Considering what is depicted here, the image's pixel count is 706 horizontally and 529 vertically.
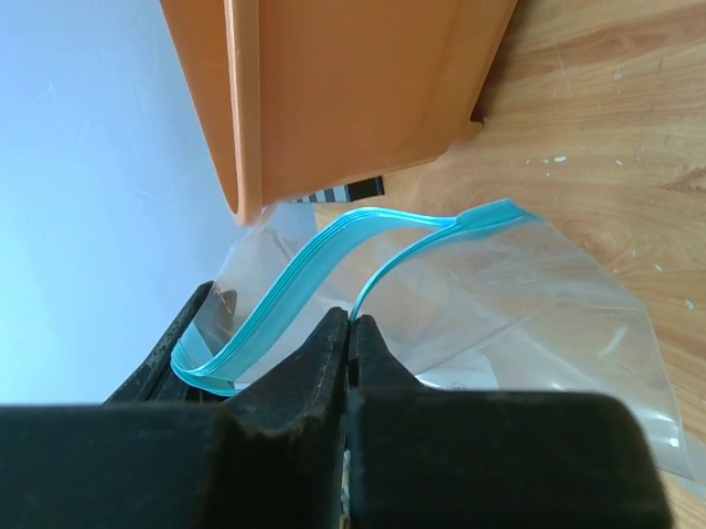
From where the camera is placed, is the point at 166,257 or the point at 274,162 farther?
the point at 166,257

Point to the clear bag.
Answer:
(536, 298)

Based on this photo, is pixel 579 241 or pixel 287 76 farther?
pixel 579 241

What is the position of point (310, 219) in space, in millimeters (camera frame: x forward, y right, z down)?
(785, -69, -74)

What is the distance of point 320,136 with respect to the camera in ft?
0.80

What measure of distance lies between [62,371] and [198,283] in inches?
9.28

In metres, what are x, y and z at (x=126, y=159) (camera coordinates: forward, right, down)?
(0.695, -0.328, -0.153)

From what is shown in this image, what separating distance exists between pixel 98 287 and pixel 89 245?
6.4 centimetres

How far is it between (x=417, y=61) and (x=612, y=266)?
0.483 feet

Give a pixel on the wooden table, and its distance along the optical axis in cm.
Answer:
[703,155], 18.9 cm

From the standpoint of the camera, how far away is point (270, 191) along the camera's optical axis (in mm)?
259

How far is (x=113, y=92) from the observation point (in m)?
0.67

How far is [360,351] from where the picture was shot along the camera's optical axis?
10.8cm

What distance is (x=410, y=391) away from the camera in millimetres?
35

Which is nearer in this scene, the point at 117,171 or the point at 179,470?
the point at 179,470

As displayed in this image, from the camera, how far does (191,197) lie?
0.74 m

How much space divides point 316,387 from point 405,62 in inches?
7.54

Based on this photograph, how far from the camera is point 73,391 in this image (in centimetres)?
73.9

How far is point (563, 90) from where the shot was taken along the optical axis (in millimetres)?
247
